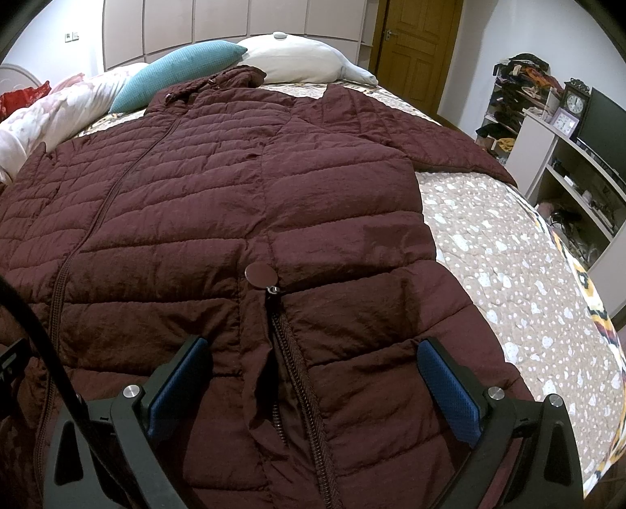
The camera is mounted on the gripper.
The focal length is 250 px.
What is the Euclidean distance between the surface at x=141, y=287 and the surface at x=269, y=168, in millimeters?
Approx. 108 millimeters.

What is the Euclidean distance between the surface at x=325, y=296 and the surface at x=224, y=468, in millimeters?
Approx. 86 millimeters.

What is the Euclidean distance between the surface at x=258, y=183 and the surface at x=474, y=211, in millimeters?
Approx. 209 millimeters.

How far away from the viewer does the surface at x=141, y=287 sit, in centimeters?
Approx. 10.5 centimeters.

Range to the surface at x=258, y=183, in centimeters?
Approx. 14.9 centimeters.

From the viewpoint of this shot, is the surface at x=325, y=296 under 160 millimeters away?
Yes.

